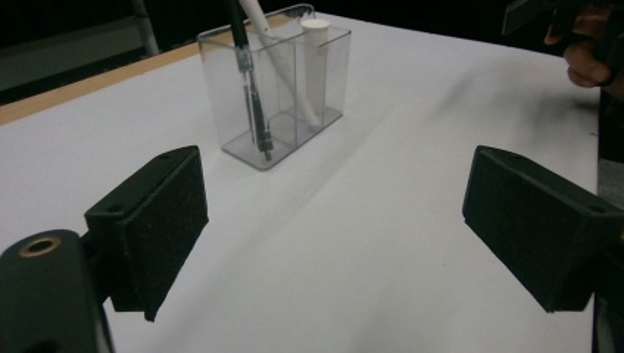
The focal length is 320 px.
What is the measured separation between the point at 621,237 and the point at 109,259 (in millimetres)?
106

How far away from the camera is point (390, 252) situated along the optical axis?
21.2 centimetres

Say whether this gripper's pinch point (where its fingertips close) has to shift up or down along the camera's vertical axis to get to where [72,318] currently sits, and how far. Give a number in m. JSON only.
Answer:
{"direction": "down", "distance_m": 0.018}

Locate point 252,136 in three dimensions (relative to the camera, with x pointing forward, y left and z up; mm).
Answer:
(256, 48, 33)

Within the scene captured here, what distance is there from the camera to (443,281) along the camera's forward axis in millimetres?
195

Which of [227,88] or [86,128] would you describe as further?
[86,128]

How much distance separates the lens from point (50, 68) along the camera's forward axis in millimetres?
1388

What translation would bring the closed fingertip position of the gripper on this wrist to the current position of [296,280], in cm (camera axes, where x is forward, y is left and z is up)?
(8.5, 1.9, -6.2)

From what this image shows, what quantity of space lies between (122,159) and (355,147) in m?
0.214

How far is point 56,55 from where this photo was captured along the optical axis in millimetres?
1382

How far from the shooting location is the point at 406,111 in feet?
1.162

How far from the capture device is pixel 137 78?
16.29 inches

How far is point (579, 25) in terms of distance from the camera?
12.50 inches

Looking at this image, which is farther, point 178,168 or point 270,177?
point 270,177

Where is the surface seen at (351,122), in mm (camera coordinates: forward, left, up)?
(337, -41, 57)

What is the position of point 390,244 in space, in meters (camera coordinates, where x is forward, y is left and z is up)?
(0.216, -0.053, -0.046)

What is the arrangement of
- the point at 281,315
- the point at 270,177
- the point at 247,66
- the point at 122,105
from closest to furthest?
the point at 281,315 → the point at 247,66 → the point at 270,177 → the point at 122,105

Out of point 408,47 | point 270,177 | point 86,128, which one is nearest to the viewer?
point 270,177

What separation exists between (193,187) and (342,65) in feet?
0.800

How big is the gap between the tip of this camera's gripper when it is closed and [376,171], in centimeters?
17.0

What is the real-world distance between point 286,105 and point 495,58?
0.382 metres

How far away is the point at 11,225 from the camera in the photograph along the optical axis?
9.16 inches

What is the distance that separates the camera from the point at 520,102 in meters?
0.370

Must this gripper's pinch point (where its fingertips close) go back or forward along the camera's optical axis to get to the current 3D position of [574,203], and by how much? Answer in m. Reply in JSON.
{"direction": "back", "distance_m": 0.045}

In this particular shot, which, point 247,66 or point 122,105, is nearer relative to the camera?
point 247,66

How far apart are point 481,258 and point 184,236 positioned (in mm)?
193

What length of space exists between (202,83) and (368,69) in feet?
0.728
